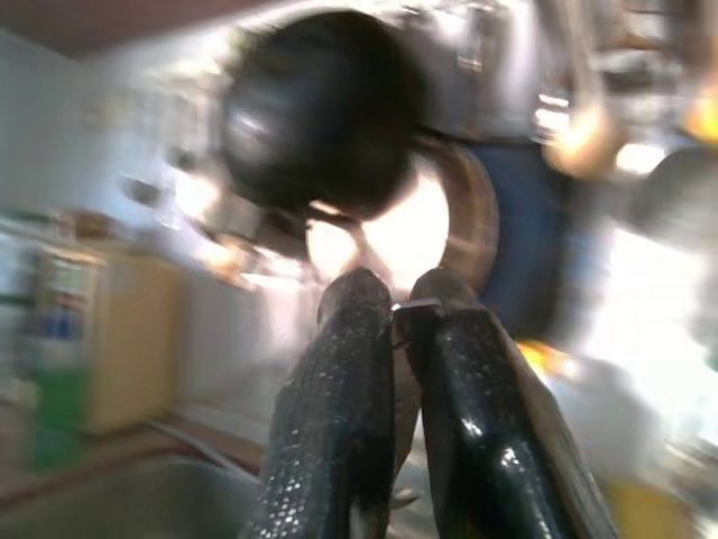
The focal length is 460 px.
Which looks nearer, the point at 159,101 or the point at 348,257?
the point at 348,257

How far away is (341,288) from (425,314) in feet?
0.058

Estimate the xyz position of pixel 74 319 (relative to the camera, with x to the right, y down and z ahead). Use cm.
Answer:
(-40.8, 8.1, 63.8)

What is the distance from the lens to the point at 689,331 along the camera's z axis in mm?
474

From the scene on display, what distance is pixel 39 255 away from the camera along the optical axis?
76.9 cm

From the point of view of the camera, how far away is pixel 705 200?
0.415 meters

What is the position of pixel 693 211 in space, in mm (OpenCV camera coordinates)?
(314, -48, 424)

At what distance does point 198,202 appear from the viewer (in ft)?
2.176

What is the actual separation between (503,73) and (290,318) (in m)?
0.467

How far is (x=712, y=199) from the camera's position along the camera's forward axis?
1.351 ft

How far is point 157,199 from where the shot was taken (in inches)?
33.99

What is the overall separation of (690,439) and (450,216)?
1.081 feet

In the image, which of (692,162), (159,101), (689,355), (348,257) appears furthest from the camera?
(159,101)

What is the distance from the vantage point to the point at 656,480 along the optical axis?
0.480 m

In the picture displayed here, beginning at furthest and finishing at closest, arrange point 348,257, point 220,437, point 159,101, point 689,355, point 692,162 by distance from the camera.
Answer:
point 159,101 > point 220,437 > point 348,257 > point 689,355 > point 692,162

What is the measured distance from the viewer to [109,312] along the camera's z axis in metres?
0.683

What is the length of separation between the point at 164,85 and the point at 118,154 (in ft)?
0.568

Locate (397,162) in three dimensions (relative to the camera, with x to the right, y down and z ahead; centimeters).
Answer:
(4.5, -12.1, 54.5)

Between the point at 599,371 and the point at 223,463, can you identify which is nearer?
the point at 599,371

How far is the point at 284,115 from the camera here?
1.708 ft

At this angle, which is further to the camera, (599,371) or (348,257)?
(348,257)

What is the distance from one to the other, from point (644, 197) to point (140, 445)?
2.448 ft

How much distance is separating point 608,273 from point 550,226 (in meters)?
0.089
